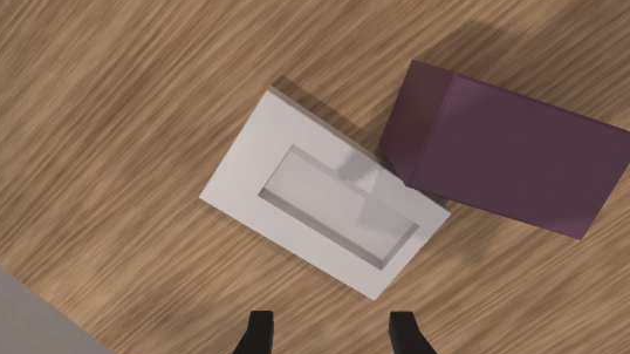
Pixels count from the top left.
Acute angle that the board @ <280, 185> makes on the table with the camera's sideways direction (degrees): 34
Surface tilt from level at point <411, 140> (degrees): 90
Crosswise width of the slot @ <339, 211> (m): 0.03
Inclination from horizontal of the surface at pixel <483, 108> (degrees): 0
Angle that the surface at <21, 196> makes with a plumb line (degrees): 90
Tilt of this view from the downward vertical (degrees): 21
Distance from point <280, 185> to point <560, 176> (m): 0.11
